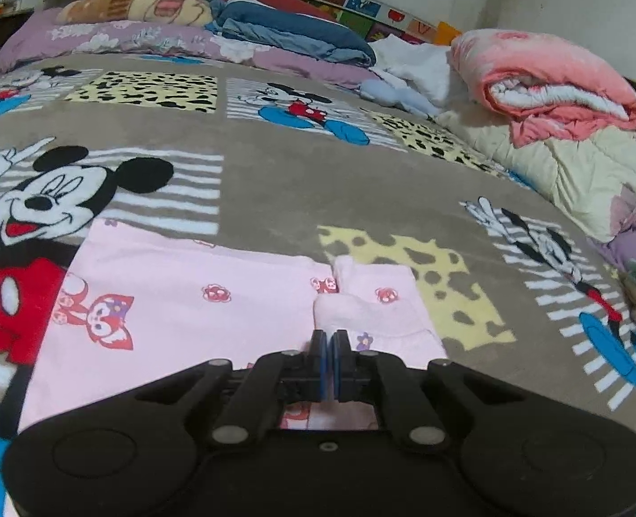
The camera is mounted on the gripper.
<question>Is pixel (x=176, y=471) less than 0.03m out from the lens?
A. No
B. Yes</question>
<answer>A</answer>
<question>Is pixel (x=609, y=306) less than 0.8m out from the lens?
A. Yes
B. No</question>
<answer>A</answer>
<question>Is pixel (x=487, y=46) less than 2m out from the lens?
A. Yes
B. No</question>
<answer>A</answer>
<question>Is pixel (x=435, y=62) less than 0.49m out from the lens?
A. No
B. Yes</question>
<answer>A</answer>
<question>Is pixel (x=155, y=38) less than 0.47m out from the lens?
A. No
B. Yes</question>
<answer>A</answer>
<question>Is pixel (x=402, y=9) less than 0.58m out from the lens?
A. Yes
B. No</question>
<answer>B</answer>
